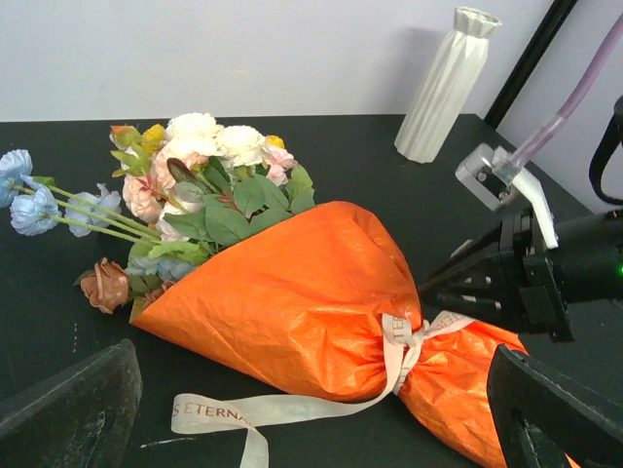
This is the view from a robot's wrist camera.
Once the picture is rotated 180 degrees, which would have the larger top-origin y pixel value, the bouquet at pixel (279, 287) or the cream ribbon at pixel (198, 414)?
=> the bouquet
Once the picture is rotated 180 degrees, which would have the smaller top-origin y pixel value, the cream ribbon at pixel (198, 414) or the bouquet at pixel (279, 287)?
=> the cream ribbon
